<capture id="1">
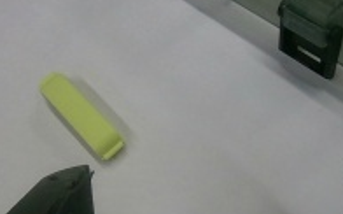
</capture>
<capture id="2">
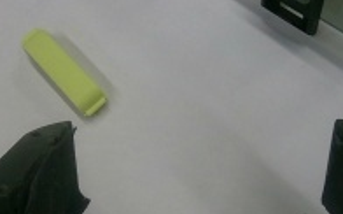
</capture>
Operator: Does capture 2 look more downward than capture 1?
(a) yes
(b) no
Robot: (a)
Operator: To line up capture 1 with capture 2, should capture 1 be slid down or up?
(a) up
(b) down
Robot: (a)
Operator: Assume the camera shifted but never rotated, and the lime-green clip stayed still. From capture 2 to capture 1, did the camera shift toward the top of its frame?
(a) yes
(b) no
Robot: (a)
